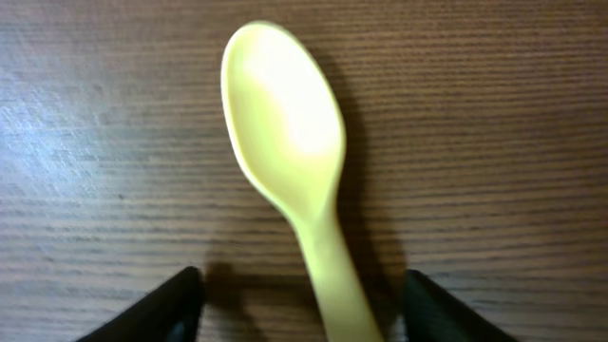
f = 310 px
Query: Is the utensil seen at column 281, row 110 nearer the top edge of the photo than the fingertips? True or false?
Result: True.
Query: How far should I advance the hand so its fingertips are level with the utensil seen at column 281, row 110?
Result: Ignoring sideways offset, the utensil seen at column 281, row 110 is ahead of the fingertips along the approach axis by 15 millimetres.
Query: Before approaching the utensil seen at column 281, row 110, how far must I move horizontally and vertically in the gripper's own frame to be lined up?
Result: To center the utensil seen at column 281, row 110 on the tool axis, the gripper moves 5 millimetres to the left and 50 millimetres up.
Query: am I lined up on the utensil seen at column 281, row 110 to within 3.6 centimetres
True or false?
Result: False.
